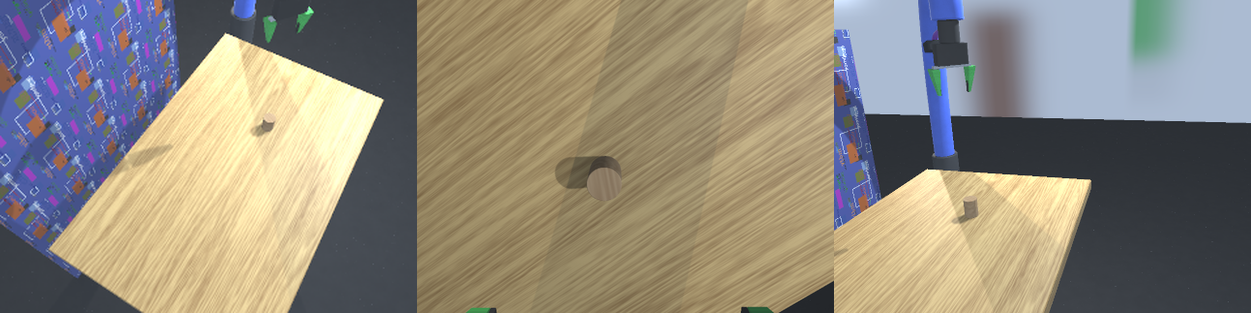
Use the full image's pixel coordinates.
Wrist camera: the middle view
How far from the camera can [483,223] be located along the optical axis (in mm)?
416

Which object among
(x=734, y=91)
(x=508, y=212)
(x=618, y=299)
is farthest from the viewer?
(x=618, y=299)

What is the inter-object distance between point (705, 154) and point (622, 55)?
0.443 ft

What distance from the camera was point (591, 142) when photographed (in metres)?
0.40

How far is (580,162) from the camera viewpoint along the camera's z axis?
40.2 cm

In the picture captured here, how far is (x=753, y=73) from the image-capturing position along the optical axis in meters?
0.38

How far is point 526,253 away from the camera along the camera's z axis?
0.43m

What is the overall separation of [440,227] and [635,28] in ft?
1.00

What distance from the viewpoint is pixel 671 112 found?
1.283 feet

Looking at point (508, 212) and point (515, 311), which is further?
point (515, 311)

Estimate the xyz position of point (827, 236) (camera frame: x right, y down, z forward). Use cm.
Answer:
(22.3, 8.8, 42.9)

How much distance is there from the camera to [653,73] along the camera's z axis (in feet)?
1.25

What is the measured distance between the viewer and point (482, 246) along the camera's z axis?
0.42m

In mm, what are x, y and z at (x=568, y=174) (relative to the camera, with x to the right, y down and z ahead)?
(-62, 20, 405)

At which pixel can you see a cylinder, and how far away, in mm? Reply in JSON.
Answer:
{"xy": [604, 178], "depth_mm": 359}

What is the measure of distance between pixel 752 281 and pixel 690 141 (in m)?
0.18

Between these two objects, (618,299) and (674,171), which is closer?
(674,171)

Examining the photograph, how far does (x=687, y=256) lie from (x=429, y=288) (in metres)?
0.30
